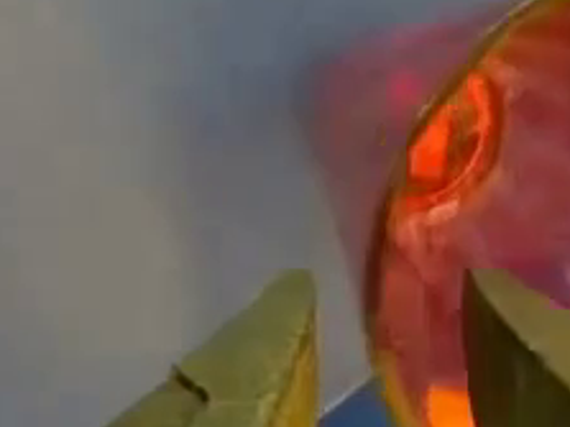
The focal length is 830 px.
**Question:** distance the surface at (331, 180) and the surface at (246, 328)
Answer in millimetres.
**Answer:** 192

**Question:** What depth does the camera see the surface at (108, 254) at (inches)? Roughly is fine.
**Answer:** 11

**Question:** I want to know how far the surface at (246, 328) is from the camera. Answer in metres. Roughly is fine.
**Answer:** 0.09

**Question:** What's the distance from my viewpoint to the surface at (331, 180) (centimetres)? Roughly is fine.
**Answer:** 27

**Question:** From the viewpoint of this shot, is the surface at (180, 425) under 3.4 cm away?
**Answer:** no

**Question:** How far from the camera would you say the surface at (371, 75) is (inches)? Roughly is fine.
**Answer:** 11

